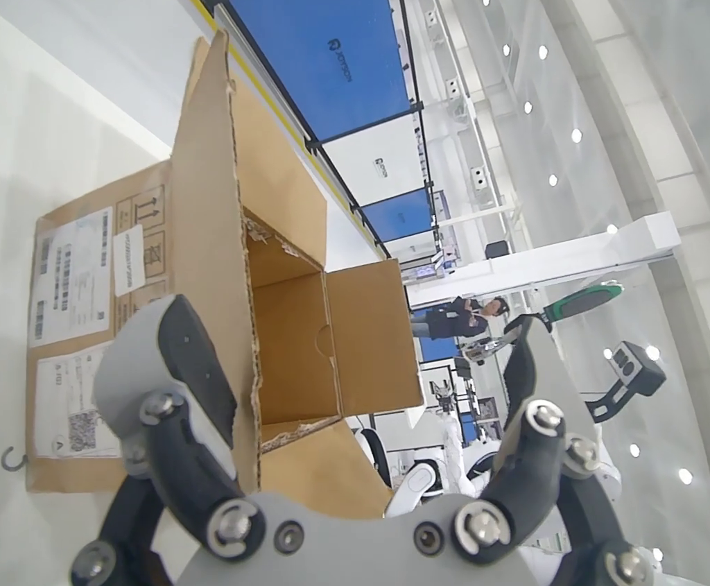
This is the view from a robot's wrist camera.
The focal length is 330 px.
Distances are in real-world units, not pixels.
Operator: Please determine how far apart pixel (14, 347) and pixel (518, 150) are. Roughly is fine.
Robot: 7.4 meters.
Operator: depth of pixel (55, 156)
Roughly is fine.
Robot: 0.3 meters.
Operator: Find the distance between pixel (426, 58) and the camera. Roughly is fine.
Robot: 5.8 meters.
